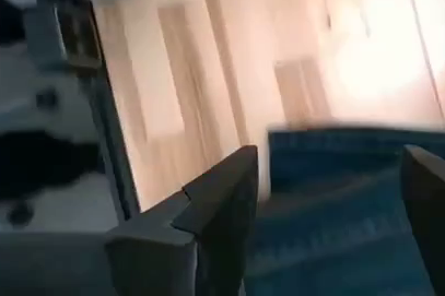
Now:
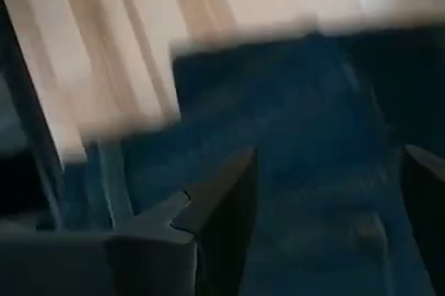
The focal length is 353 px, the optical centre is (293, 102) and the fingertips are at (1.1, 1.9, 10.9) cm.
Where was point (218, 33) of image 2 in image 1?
[313, 120]
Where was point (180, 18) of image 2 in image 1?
[279, 98]
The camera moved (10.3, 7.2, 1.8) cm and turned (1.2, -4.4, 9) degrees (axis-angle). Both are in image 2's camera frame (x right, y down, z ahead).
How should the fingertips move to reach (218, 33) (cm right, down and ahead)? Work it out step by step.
In image 1: (313, 120)
Lens distortion: small
Corrected for the turn = (313, 120) rotated by (-1.2, 4.4, -9) degrees = (343, 122)
Parallax in x = 343 - 218 = 125 px
Pixels from centre = 343 - 293 = 50 px
Depth = (focal length * move right - pixels from centre * move ahead) / parallax = (353 * 10.3 - 50 * 1.8) / 125 = (3635.9 - 90) / 125 = 3545.9 / 125 = 28.4 cm
Right of the camera = (x - centre x) * depth / focal length = (218 - 293) * 28.4 / 353 = -6.0 cm
Down from the camera = (y - centre y) * depth / focal length = (33 - 102) * 28.4 / 353 = -5.6 cm
From the fingertips = (right, down, depth) - fingertips = (-6.0, -5.6, 28.4) - (1.1, 1.9, 10.9) = (-7.1, -7.5, 17.5) cm
Between the fingers? no
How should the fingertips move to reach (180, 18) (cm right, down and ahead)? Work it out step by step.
In image 1: (279, 98)
Lens distortion: small
Corrected for the turn = (279, 98) rotated by (-1.2, 4.4, -9) degrees = (306, 105)
Parallax in x = 306 - 180 = 126 px
Pixels from centre = 306 - 293 = 13 px
Depth = (focal length * move right - pixels from centre * move ahead) / parallax = (353 * 10.3 - 13 * 1.8) / 126 = (3635.9 - 23.4) / 126 = 3612.5 / 126 = 28.7 cm
Right of the camera = (x - centre x) * depth / focal length = (180 - 293) * 28.7 / 353 = -9.2 cm
Down from the camera = (y - centre y) * depth / focal length = (18 - 102) * 28.7 / 353 = -6.8 cm
From the fingertips = (right, down, depth) - fingertips = (-9.2, -6.8, 28.7) - (1.1, 1.9, 10.9) = (-10.3, -8.7, 17.8) cm
Between the fingers? no
